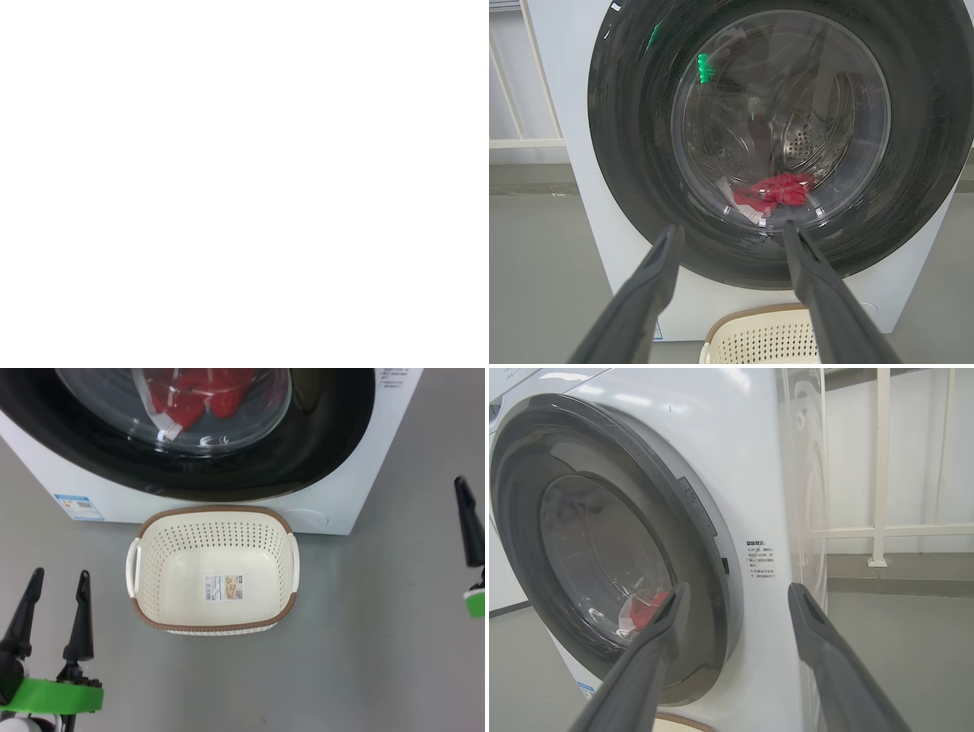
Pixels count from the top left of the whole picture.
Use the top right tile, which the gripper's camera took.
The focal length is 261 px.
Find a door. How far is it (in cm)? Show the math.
Position in the image: (931, 132)
Opposite edges: (593, 145), (971, 145)
Size in pixels = 971 − 593 = 378 px
True size ≈ 45.4 cm
Distance = focal length × true size ÷ size in pixels = 261 × 45.4 ÷ 378 = 31.3 cm
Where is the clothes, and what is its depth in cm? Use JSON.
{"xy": [778, 191], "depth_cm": 45.0}
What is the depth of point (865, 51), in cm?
29.2
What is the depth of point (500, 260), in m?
0.75
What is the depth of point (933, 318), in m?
0.60
